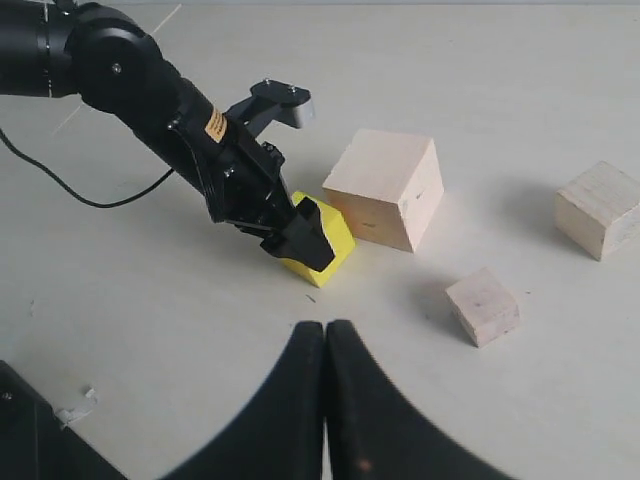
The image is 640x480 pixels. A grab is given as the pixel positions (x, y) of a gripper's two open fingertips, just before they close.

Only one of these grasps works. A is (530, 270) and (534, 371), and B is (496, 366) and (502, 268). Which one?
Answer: B

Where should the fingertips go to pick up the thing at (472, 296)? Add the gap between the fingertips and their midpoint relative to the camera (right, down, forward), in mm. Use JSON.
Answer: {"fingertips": [[451, 332], [515, 294]], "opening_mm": 62, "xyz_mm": [137, 77, 412]}

